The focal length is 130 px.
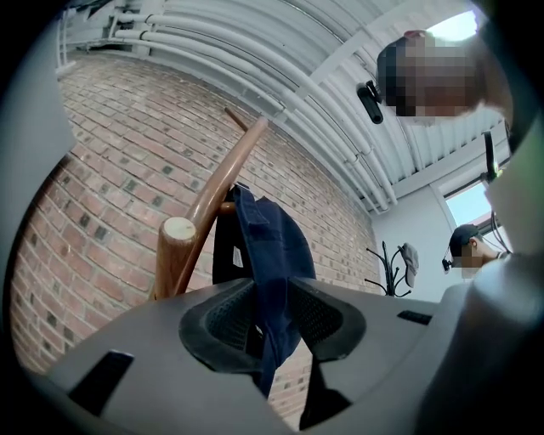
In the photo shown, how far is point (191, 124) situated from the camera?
0.49 metres

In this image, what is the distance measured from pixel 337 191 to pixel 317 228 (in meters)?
0.67

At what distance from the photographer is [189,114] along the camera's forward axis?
1.631 feet

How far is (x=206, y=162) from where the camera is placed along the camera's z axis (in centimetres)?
47.2

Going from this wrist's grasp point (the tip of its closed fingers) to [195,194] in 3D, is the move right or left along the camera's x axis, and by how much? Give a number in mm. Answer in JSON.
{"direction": "left", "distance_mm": 272}

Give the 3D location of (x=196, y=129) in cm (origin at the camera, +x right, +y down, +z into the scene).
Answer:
(-35.8, -41.9, 49.4)

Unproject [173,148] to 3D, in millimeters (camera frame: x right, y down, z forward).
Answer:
(-390, -274, 404)

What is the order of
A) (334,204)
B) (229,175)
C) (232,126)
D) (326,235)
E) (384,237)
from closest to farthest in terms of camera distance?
1. (229,175)
2. (232,126)
3. (326,235)
4. (334,204)
5. (384,237)

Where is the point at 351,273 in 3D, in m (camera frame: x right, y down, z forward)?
(0.614, 0.441, 0.844)

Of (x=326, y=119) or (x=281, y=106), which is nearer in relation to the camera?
(x=281, y=106)

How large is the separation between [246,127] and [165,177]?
33.5cm

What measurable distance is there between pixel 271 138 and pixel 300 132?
0.39 meters

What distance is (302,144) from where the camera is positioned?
3.683 ft

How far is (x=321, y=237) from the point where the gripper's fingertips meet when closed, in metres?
0.72

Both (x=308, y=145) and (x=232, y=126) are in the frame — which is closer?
(x=232, y=126)

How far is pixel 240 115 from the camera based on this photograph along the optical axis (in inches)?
29.12

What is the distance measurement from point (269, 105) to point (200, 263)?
1185 millimetres

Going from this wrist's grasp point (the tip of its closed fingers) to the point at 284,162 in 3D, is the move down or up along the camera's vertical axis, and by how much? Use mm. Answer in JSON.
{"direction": "up", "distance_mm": 412}

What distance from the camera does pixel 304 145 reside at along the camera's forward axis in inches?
44.45

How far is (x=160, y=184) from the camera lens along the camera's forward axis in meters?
0.34

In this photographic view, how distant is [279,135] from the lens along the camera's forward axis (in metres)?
0.93

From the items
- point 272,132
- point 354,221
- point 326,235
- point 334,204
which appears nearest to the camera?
point 326,235

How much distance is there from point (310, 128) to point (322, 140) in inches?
6.25

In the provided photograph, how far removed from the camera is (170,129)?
412 millimetres

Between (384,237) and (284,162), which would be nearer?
(284,162)

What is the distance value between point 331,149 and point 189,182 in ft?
4.01

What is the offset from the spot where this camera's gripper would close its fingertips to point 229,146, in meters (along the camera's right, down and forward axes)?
(-0.215, -0.405, 0.468)
